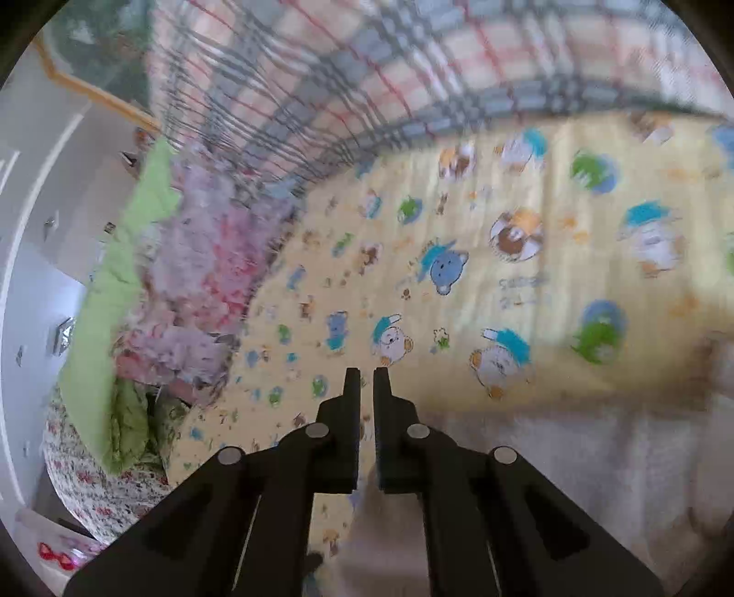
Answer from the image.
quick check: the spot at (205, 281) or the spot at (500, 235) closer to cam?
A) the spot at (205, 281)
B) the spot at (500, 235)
B)

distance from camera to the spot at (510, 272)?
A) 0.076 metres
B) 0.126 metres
B)

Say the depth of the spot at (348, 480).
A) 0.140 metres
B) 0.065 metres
B)

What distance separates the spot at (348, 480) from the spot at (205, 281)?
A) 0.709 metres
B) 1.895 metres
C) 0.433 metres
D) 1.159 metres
C)

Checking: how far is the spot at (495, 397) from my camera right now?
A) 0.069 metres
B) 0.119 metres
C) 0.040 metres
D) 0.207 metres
B)

